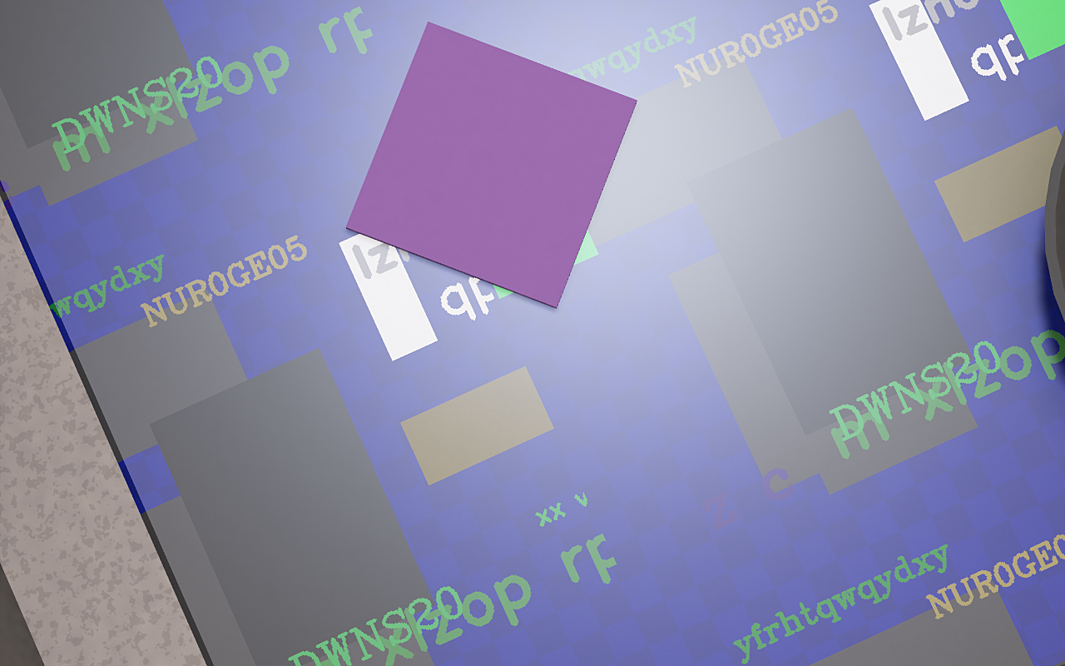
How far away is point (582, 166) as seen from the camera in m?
0.92

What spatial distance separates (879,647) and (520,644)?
101 mm

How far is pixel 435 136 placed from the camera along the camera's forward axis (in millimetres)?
925

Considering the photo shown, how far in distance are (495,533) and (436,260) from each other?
0.08m

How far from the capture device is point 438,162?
36.35 inches

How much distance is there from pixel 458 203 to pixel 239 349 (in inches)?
2.94

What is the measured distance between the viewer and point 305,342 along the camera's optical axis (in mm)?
918

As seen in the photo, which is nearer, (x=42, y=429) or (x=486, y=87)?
(x=486, y=87)

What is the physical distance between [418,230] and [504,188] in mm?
27

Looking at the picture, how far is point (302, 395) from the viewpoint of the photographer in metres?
0.92

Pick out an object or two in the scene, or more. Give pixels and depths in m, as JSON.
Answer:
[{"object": "tile", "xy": [492, 165], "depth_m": 0.923}]

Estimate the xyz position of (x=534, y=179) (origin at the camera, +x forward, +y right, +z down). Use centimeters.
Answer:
(92.3, 0.1, -4.4)

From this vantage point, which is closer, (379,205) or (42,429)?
(379,205)

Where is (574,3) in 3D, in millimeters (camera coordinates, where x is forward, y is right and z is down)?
(933, 12, -95)

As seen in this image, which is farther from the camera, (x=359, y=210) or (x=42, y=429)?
(x=42, y=429)

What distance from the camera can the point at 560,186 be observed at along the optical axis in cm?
92.2

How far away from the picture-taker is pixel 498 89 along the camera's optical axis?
92.7 centimetres

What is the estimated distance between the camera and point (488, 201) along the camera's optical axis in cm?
92.2
